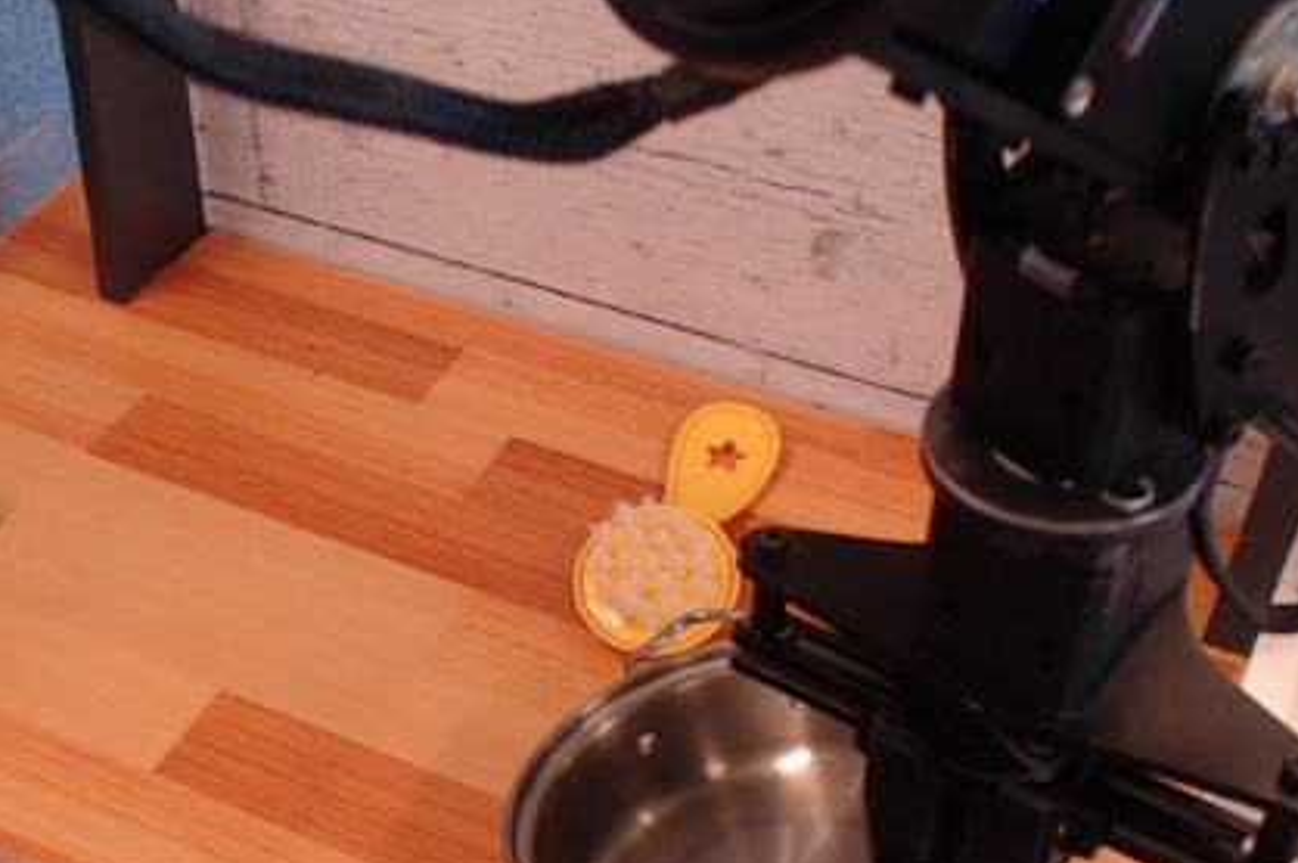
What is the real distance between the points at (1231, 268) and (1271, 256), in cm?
1.4
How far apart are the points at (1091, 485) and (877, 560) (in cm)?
6.7
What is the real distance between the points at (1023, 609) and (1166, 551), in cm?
2.8
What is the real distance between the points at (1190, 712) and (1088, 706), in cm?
1.6
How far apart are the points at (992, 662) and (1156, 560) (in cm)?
2.9
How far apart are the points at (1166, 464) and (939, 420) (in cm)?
3.3
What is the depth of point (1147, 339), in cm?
24.6
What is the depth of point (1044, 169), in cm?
27.0
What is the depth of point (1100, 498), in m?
0.26
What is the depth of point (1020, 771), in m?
0.32
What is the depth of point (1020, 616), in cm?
28.7
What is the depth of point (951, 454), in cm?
27.4
